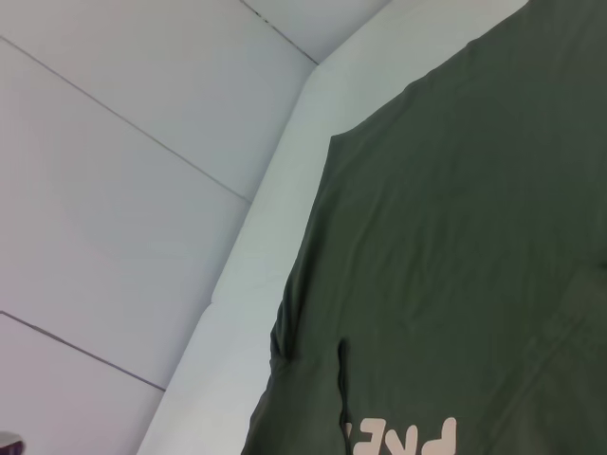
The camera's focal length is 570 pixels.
The shirt @ x=455, y=238 is how far from the camera? No need to be exact. -> The shirt @ x=455, y=238 sits 511mm from the camera.
Please estimate how far the shirt @ x=455, y=238 lies from the white wall @ x=124, y=171. No need to be exact. -> Measured in 3D, the distance from the shirt @ x=455, y=238 to the white wall @ x=124, y=171 is 679mm.
From this vantage point, how far off is the white wall @ x=124, y=171? No need to be exact. -> The white wall @ x=124, y=171 is at a depth of 1006mm.
